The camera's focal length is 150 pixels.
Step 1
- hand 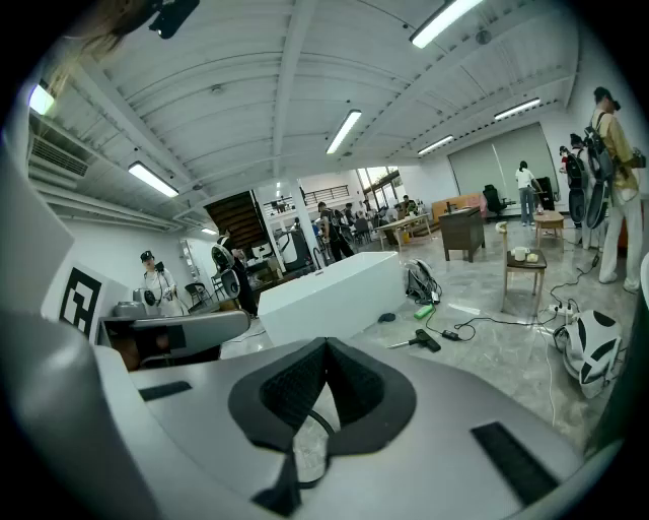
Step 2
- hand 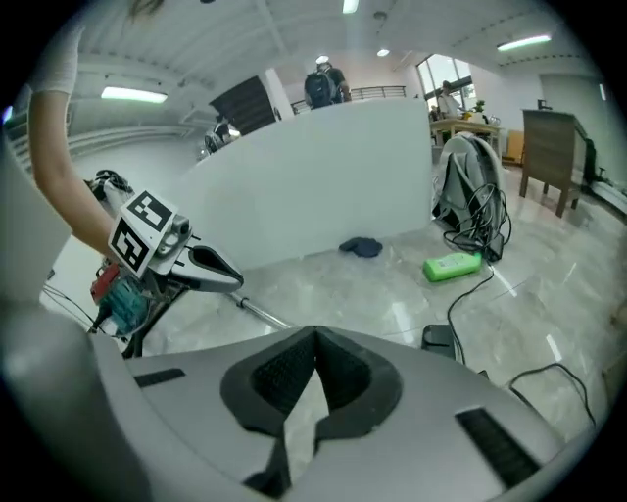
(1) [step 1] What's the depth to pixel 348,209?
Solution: Pixel 348,209 lies at roughly 4.46 m from the camera.
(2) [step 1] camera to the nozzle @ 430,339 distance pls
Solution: The distance from the camera to the nozzle @ 430,339 is 0.95 m.
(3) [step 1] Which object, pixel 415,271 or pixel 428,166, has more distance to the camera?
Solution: Checking pixel 415,271 against pixel 428,166, the farther from the camera turns out to be pixel 428,166.
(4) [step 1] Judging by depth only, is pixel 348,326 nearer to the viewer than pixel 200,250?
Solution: Yep
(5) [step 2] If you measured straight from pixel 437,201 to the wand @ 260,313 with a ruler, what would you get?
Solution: The vector from pixel 437,201 to the wand @ 260,313 has a length of 0.97 m.
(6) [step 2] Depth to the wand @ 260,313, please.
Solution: Relative to the camera, the wand @ 260,313 sits at a depth of 0.49 m.
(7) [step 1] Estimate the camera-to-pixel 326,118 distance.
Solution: Pixel 326,118 lies at roughly 2.04 m from the camera.
